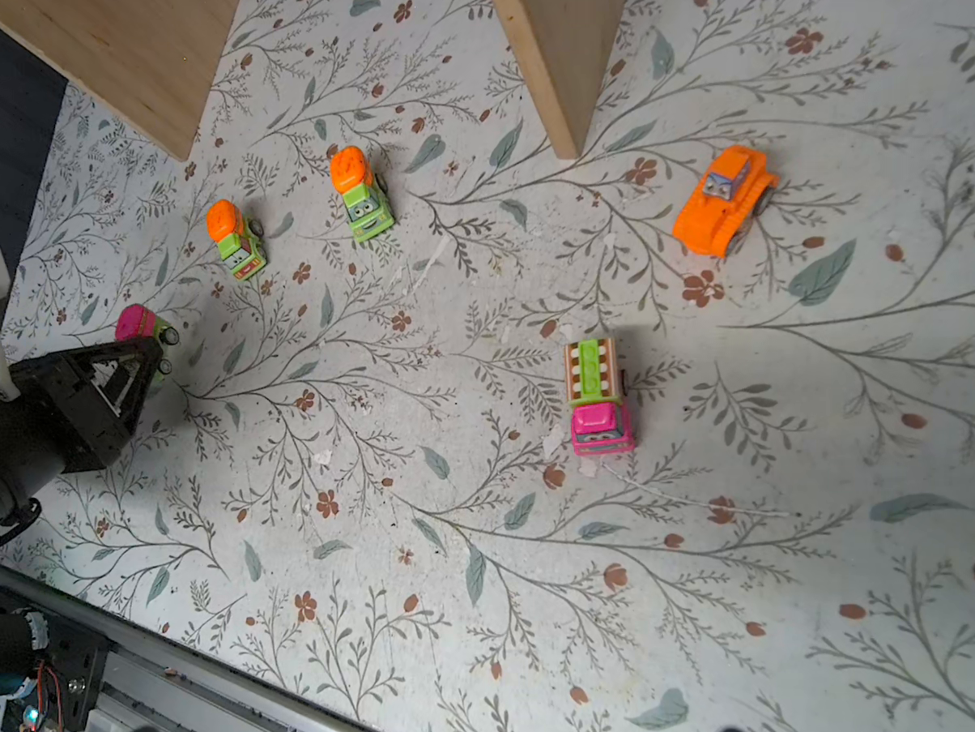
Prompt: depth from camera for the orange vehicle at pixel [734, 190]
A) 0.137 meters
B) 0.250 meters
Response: B) 0.250 meters

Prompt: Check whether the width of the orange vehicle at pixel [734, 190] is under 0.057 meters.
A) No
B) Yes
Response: B) Yes

